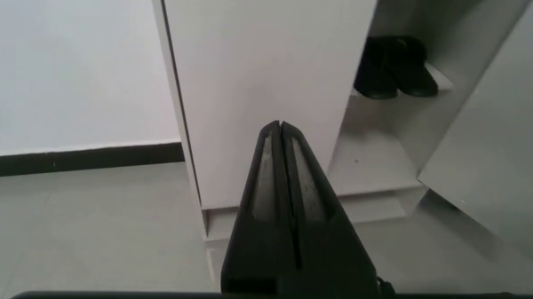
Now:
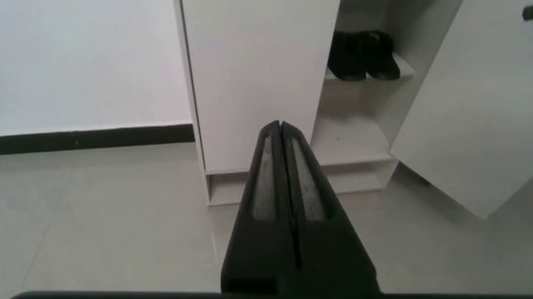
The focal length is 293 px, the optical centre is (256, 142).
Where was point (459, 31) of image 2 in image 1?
[525, 37]
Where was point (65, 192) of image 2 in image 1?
[37, 224]
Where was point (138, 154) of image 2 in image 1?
[124, 177]
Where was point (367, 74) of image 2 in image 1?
[398, 91]
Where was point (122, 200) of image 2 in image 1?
[103, 234]
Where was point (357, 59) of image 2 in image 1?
[383, 70]
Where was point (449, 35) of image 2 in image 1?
[509, 43]
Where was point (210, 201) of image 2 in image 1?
[208, 236]
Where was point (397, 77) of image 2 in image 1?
[434, 93]
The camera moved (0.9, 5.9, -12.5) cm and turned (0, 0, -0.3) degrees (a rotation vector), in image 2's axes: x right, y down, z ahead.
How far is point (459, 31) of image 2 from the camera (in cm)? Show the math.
Same point in image 1: (525, 37)
Lens distortion: small
Corrected for the turn = (525, 37) rotated by (0, 0, 0.3) degrees = (526, 38)
Parallax in x = 526 - 459 = 67 px
Pixels from centre = 526 - 256 = 270 px
Depth = (focal length × move right - pixels from centre × move ahead) / parallax = (293 × 0.9 - 270 × (-12.5)) / 67 = (263.7 - (-3375)) / 67 = 3638.7 / 67 = 54.3 cm
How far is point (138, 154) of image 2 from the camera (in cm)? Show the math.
Same point in image 1: (124, 177)
Lens distortion: small
Corrected for the turn = (124, 177) rotated by (0, 0, 0.3) degrees = (124, 176)
Parallax in y = 176 - 154 = 22 px
Pixels from centre = 176 - 142 = 34 px
Depth = (focal length × move down - pixels from centre × move ahead) / parallax = (293 × 5.9 - 34 × (-12.5)) / 22 = (1728.7 - (-425)) / 22 = 2153.7 / 22 = 97.9 cm
